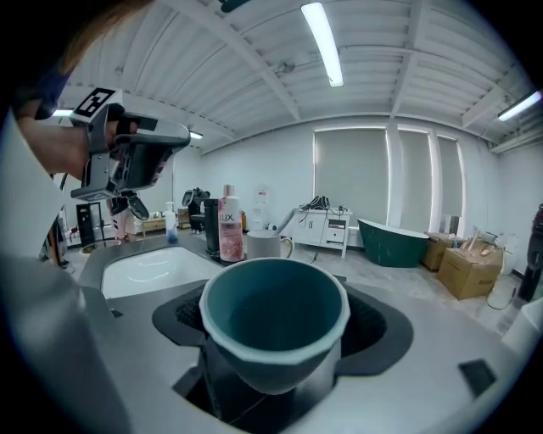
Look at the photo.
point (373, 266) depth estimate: 1.98 meters
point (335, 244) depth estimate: 2.52 meters
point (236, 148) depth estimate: 4.36 meters
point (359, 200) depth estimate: 2.89 meters
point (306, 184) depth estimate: 3.44 meters
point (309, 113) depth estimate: 2.76 meters
